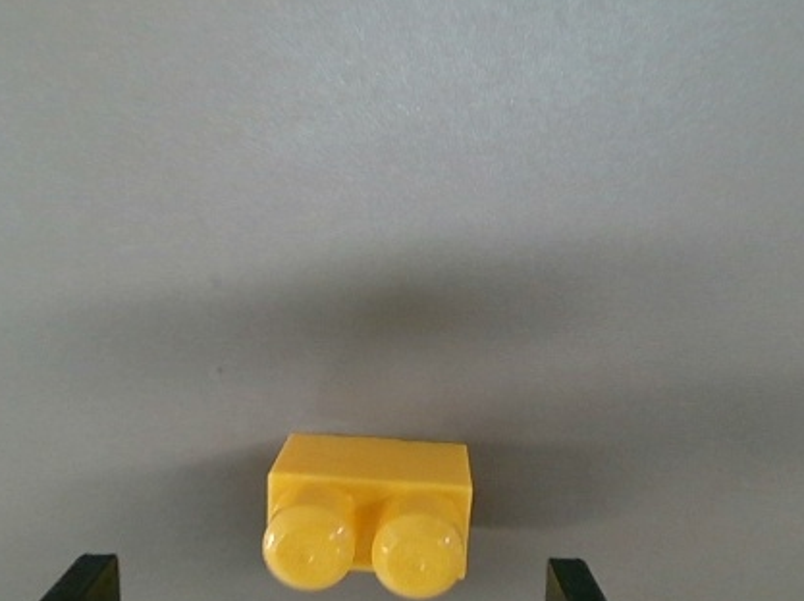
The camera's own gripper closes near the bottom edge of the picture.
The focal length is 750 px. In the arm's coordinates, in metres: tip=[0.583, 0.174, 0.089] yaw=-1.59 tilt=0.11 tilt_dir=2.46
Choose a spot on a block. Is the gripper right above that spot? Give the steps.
Block: pixel (371, 509)
Going straight down, the gripper lands at: (371, 424)
Error right in the image ≈ 0.002 m
Error up in the image ≈ -0.017 m
Image right, in the arm's axes = (cos(yaw), sin(yaw)) = (cos(-1.59), sin(-1.59)) = (-0.019, -1.000)
Image up, in the arm's axes = (-sin(yaw), cos(yaw)) = (1.000, -0.019)
Move = error right · image right + error up · image up = 0.002 · (-0.019, -1.000) + (-0.017) · (1.000, -0.019) = (-0.017, -0.002) m
New position = tip + move = (0.583, 0.174) + (-0.017, -0.002) = (0.566, 0.172) m
Distance to move = √((-0.017)² + (-0.002)²) = 0.017 m
Lined up (within 0.02 m)? 0.017 < 0.02, so yes
